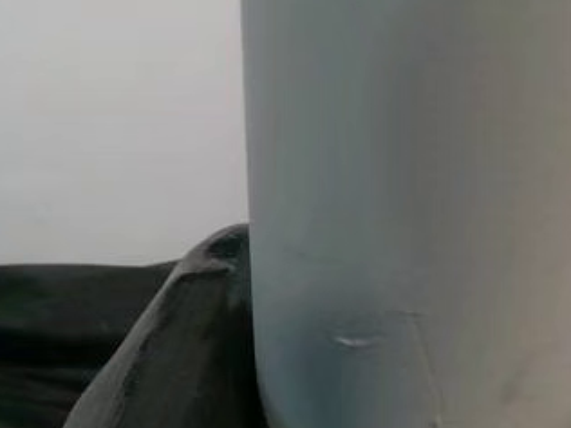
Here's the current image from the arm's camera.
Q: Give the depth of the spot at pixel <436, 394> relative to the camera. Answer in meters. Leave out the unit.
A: 0.059
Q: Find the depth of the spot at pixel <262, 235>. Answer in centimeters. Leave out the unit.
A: 6.1
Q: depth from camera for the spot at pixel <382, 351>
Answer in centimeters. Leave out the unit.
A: 5.8
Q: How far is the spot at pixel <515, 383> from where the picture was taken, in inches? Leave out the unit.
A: 2.3
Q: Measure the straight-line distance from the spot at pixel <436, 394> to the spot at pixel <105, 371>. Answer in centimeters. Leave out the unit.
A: 2.8
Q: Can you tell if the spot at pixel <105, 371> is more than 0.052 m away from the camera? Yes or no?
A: Yes
